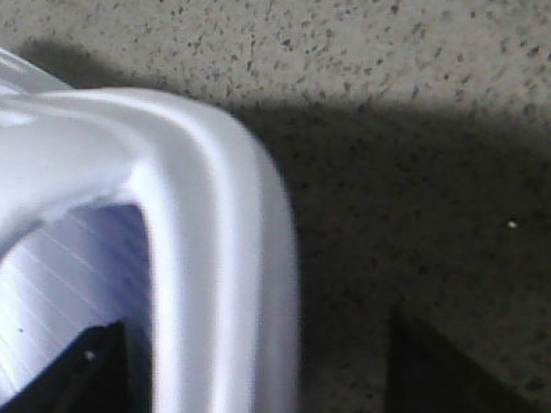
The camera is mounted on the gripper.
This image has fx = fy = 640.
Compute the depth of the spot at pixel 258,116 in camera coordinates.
200 mm.
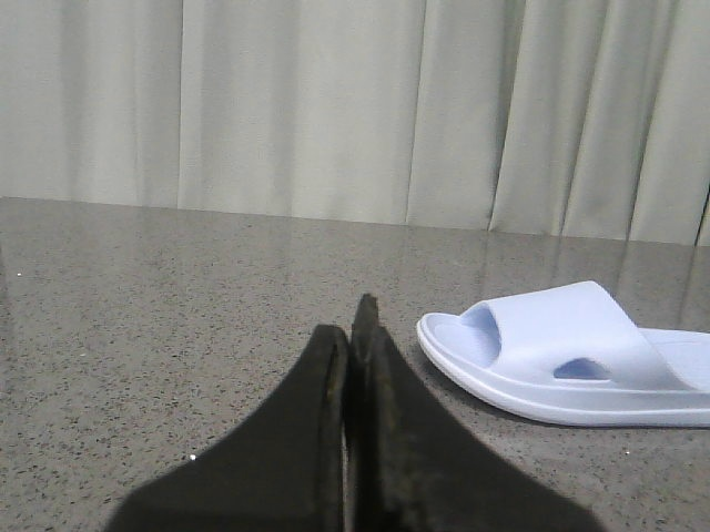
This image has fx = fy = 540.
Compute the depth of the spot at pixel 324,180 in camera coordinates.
745 mm.
